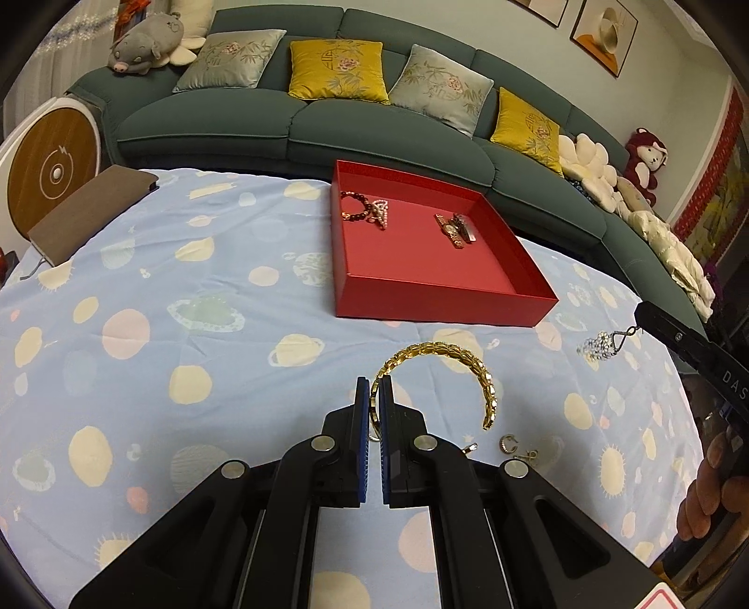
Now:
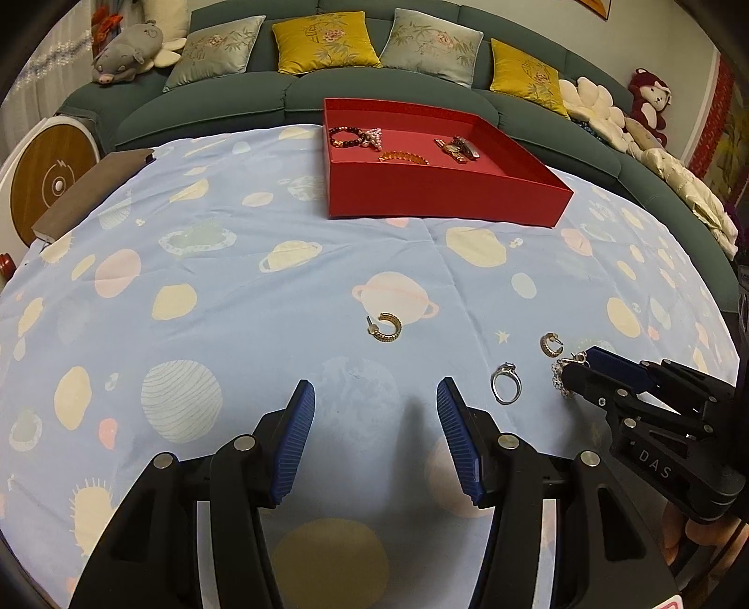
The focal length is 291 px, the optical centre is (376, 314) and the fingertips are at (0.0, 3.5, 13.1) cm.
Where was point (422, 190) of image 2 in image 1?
[419, 301]
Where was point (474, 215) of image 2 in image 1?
[462, 320]
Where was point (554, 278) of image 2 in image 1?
[521, 379]
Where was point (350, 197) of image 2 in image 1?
[356, 302]
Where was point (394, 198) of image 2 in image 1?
[393, 306]
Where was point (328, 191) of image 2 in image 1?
[339, 294]
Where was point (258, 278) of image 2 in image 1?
[268, 373]
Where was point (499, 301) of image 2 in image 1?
[470, 405]
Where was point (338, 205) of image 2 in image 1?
[345, 307]
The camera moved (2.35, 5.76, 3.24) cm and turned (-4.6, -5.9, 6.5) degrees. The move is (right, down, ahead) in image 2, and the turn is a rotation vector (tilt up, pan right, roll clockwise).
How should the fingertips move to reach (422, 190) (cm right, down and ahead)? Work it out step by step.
Same point in image 1: (419, 301)
Lens distortion: too large to triangulate
Depth by eye ≈ 21.2 cm
Right of the camera ≈ 3.6 cm
Down from the camera ≈ -9.8 cm
Offset = (right, down, depth) − fingertips = (3.6, -9.8, 21.2) − (0.0, 3.5, 13.1) = (3.6, -13.3, 8.1) cm
Between the fingers? no
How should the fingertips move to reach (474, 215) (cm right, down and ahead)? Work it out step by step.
Same point in image 1: (462, 320)
Lens distortion: too large to triangulate
Depth by eye ≈ 24.0 cm
Right of the camera ≈ 8.9 cm
Down from the camera ≈ -8.9 cm
Offset = (right, down, depth) − fingertips = (8.9, -8.9, 24.0) − (0.0, 3.5, 13.1) = (8.9, -12.4, 10.9) cm
Between the fingers? no
